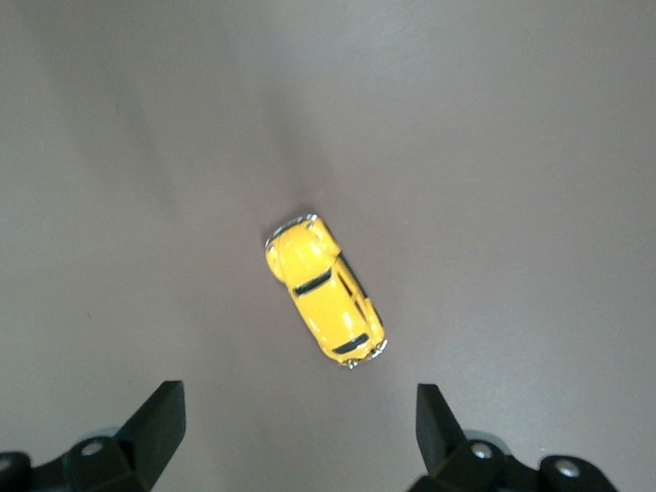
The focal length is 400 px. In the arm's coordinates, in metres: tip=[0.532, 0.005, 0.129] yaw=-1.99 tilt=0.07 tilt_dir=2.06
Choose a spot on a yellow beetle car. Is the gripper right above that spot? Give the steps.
Yellow beetle car: at (327, 291)
Where the gripper would land: (318, 317)
Error right in the picture ≈ 0.006 m
Error up in the picture ≈ 0.018 m
Picture right, in the arm's axes = (cos(yaw), sin(yaw)) = (cos(-1.99), sin(-1.99)) = (-0.407, -0.913)
Picture up, in the arm's axes = (-sin(yaw), cos(yaw)) = (0.913, -0.407)
Move = error right · picture right + error up · picture up = 0.006 · (-0.407, -0.913) + 0.018 · (0.913, -0.407) = (0.014, -0.013) m
Goal = tip + move = (0.532, 0.005) + (0.014, -0.013) = (0.546, -0.008) m
Length of the move = √(0.014² + (-0.013)²) = 0.019 m
Lined up (within 0.02 m)? 0.019 < 0.02, so yes
